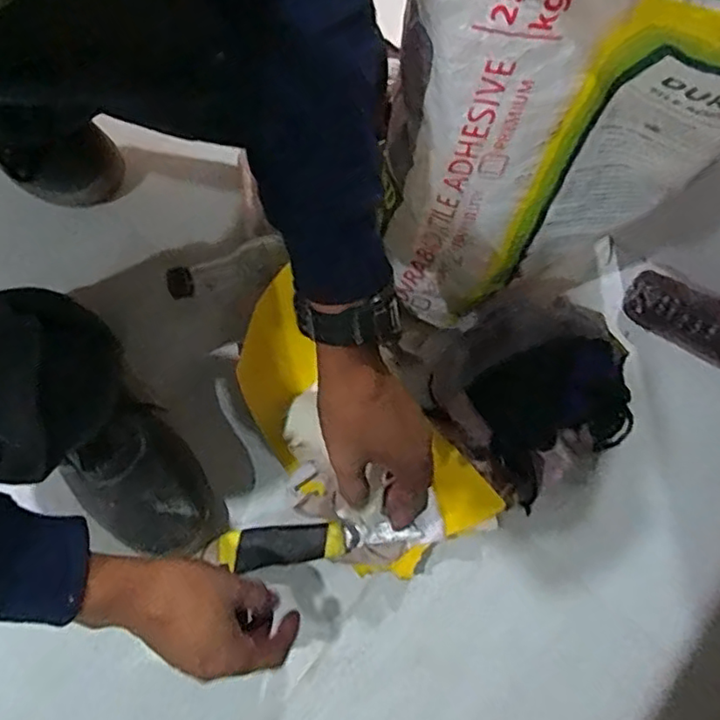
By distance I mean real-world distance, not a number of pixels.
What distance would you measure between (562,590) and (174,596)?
0.400 metres

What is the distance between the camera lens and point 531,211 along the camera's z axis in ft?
1.697

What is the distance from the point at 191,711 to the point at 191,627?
228 mm

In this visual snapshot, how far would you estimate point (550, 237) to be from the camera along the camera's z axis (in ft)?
1.850

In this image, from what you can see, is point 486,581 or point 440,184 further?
point 486,581

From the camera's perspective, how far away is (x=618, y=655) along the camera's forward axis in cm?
65.3

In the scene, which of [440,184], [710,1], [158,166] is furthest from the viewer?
[158,166]

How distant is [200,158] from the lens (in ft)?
2.283

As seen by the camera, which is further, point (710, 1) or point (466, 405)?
point (466, 405)

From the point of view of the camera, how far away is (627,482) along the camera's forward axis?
2.232 ft

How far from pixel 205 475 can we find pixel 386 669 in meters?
0.254

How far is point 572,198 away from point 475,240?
0.086 meters

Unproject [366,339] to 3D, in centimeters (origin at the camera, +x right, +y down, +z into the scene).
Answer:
(0.3, -1.5, 40.9)

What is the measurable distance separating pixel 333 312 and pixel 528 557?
39.1 centimetres

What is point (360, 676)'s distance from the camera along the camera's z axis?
24.59 inches

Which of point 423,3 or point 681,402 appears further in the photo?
point 681,402

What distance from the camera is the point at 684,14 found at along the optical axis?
0.312m

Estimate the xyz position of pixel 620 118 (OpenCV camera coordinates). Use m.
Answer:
(0.185, -0.176, 0.448)

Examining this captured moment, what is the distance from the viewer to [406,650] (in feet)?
2.078

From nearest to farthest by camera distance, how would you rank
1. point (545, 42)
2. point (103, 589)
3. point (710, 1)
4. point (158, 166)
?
point (710, 1), point (545, 42), point (103, 589), point (158, 166)

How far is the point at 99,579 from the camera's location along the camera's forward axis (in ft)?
1.341

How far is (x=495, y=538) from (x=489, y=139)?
0.403 metres

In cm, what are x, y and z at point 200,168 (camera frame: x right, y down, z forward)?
(-19.3, -23.2, 70.1)
